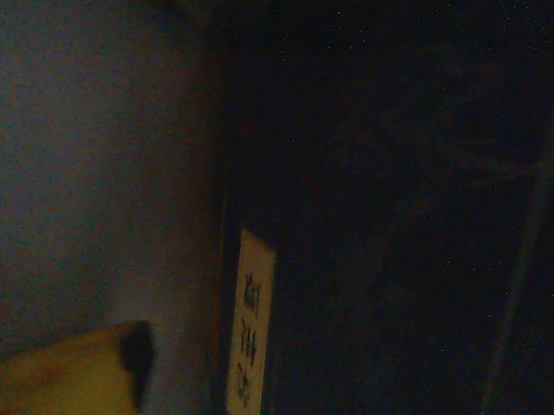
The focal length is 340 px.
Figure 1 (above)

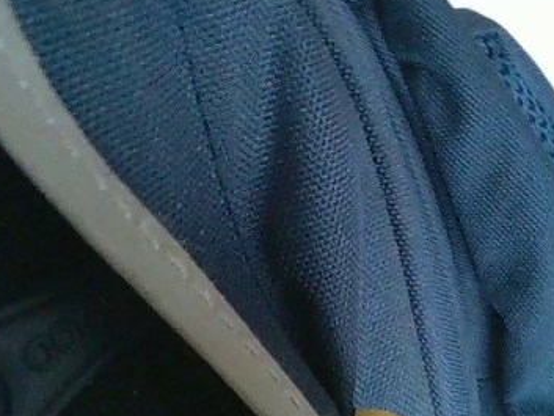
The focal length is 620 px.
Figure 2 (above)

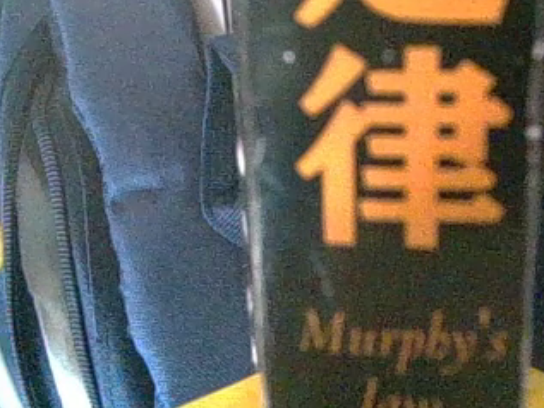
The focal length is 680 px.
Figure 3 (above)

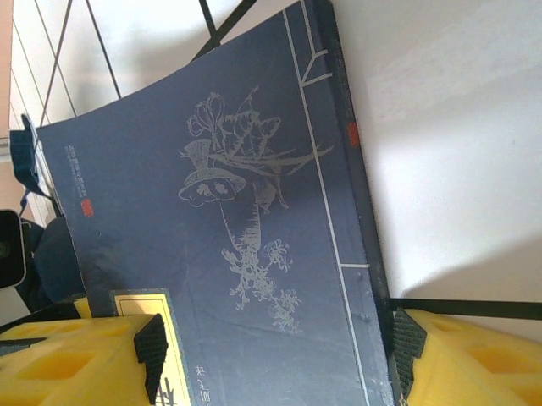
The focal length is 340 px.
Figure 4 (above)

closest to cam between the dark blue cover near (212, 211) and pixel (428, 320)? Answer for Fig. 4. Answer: Pixel (428, 320)
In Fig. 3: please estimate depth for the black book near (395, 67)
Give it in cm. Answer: 4.5 centimetres
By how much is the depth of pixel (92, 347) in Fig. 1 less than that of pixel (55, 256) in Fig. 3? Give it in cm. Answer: 14.8 centimetres
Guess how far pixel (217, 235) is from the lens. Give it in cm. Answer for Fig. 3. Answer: 20.5 centimetres
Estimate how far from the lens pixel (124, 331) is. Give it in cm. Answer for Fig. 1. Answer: 8.1 centimetres
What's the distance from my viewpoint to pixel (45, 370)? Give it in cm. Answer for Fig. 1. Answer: 6.9 centimetres
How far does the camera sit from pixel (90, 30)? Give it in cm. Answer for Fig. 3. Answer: 22.9 centimetres
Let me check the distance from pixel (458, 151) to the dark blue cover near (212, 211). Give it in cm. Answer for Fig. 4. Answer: 7.7 centimetres
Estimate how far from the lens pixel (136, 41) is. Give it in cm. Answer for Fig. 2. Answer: 6.9 centimetres
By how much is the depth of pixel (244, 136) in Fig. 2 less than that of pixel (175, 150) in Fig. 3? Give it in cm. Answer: 13.4 centimetres
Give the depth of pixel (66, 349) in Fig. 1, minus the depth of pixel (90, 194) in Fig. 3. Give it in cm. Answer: -14.2 centimetres
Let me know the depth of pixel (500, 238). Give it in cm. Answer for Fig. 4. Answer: 7.0 centimetres
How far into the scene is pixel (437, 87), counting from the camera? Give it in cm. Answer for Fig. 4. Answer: 7.1 centimetres
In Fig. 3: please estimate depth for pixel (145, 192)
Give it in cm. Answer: 20.5 centimetres
